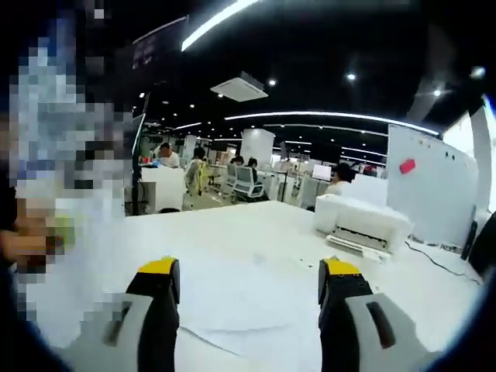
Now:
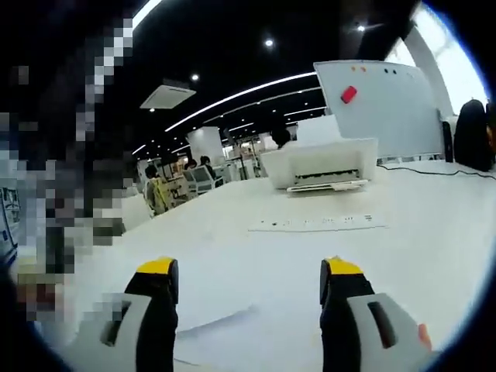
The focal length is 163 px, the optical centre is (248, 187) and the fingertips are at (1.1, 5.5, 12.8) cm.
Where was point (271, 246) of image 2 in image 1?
[302, 286]
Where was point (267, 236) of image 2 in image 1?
[301, 274]
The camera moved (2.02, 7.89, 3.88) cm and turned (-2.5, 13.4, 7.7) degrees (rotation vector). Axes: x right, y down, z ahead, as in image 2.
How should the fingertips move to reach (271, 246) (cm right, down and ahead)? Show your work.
Same point in image 1: (302, 286)
Lens distortion: too large to triangulate
Estimated depth: about 32.2 cm
Right of the camera: about 4.8 cm
Down from the camera: about 12.1 cm
Offset = (right, down, depth) - fingertips = (4.8, 12.1, 32.2) - (1.1, 5.5, 12.8) = (3.7, 6.6, 19.4) cm
If I closed now, would that point be between the fingertips? no
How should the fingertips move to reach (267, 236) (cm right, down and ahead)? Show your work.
Same point in image 1: (301, 274)
Lens distortion: too large to triangulate
Estimated depth: about 35.6 cm
Right of the camera: about 4.3 cm
Down from the camera: about 11.1 cm
Offset = (right, down, depth) - fingertips = (4.3, 11.1, 35.6) - (1.1, 5.5, 12.8) = (3.2, 5.6, 22.8) cm
If I closed now, would that point be between the fingertips? no
